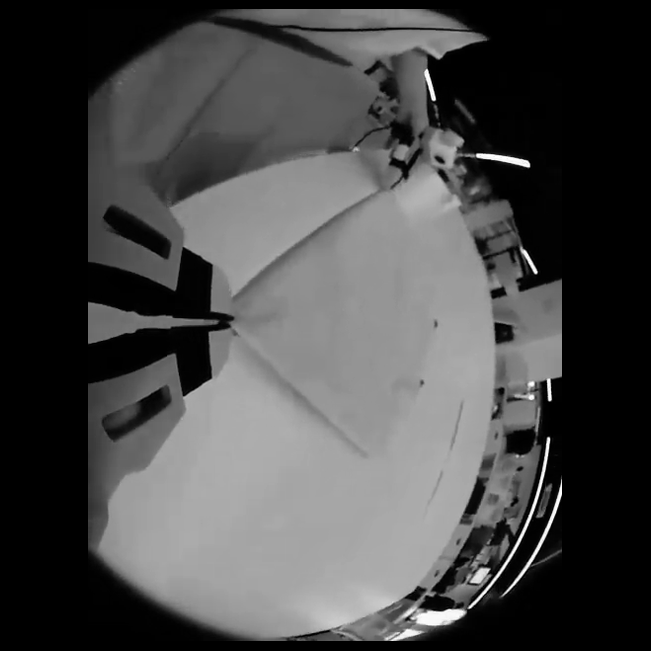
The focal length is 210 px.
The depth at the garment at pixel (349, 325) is 7.4 inches.
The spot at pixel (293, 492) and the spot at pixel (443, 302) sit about 16.7 inches from each other.
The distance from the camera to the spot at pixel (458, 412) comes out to 14.7 inches.
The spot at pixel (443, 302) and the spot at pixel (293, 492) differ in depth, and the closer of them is the spot at pixel (293, 492).
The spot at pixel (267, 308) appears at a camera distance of 5.8 inches.
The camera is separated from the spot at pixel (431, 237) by 17.7 inches.
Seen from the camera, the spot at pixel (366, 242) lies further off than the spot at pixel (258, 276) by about 3.5 inches.
